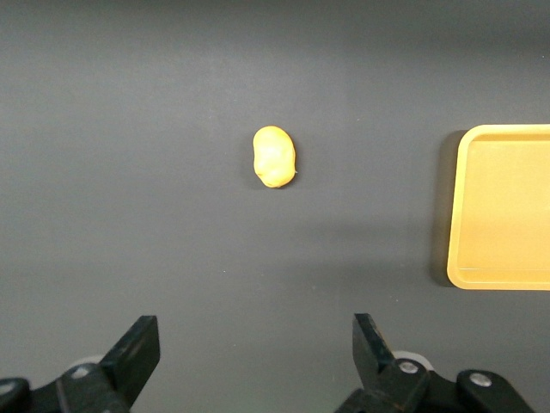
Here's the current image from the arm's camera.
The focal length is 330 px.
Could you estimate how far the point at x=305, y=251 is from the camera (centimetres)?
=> 57.8
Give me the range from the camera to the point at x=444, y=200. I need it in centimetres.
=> 54.8
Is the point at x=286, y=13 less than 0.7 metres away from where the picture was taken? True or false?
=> true
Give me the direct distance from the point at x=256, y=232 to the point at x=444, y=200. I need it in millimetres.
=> 318
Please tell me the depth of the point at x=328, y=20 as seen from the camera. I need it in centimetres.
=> 50.5
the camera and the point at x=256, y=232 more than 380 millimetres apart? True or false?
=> true
